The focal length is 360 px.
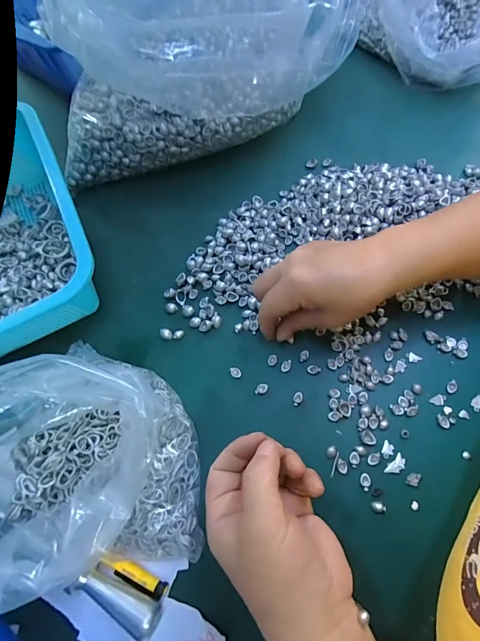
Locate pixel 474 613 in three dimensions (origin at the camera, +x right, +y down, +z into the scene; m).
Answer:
(0.103, 0.128, 0.145)

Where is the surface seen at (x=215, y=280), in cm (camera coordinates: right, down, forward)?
(-2.1, -4.1, 36.9)

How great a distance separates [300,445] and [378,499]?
0.236 feet

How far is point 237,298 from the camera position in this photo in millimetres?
356

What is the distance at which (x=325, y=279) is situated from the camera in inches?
10.20

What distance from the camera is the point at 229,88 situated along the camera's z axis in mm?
378

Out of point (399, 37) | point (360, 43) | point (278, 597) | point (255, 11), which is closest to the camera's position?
point (278, 597)

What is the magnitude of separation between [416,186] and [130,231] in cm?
30.6

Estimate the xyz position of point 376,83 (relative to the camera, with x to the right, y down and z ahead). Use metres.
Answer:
(0.183, -0.314, 0.453)

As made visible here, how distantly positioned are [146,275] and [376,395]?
0.827 ft

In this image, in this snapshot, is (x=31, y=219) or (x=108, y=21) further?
(x=31, y=219)

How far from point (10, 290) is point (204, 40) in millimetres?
314

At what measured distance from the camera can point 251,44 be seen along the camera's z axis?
36.6 cm

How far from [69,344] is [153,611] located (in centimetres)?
22.9

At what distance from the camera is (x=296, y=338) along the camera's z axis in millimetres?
328

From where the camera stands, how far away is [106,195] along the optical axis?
441mm

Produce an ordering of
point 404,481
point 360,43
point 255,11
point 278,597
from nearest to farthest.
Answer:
point 278,597 < point 404,481 < point 255,11 < point 360,43

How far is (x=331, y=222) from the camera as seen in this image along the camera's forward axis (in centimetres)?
36.2

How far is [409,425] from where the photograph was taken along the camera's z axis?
0.918 feet

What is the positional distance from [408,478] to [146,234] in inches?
13.53

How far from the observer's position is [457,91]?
40.7cm

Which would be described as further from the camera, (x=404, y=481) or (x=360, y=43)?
(x=360, y=43)

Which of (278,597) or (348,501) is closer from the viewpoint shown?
(278,597)
